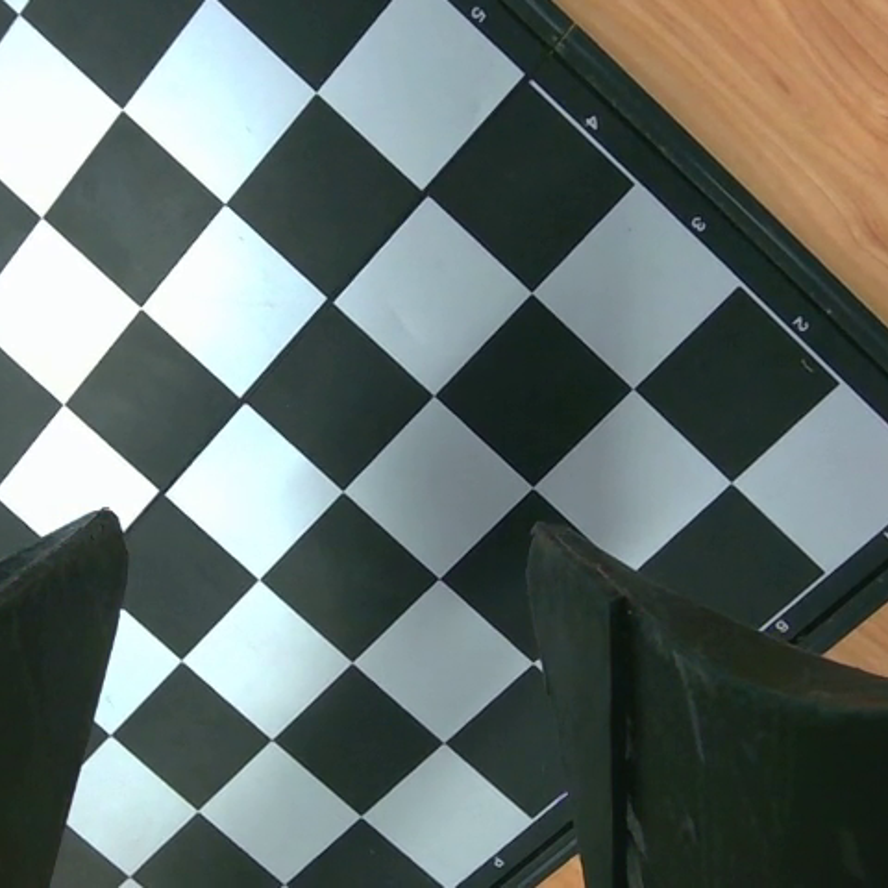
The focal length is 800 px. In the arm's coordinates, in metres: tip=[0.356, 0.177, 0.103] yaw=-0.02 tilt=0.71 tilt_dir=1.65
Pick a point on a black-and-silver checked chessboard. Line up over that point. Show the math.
Black-and-silver checked chessboard: pixel (289, 276)
Going straight down, the gripper lands at: (357, 465)
Offset right in the image ≈ -0.017 m
Offset up in the image ≈ 0.050 m
Image right, in the arm's axes = (cos(yaw), sin(yaw)) = (cos(-0.02), sin(-0.02)) = (1.000, -0.020)
Image up, in the arm's axes = (-sin(yaw), cos(yaw)) = (0.020, 1.000)
Move = offset right · image right + offset up · image up = -0.017 · (1.000, -0.020) + 0.050 · (0.020, 1.000) = (-0.016, 0.050) m
New position = tip + move = (0.356, 0.177) + (-0.016, 0.050) = (0.340, 0.227) m
Length of the move = √((-0.016)² + 0.050²) = 0.052 m
Lined up before moving (within 0.02 m)? 0.052 ≥ 0.02, so no
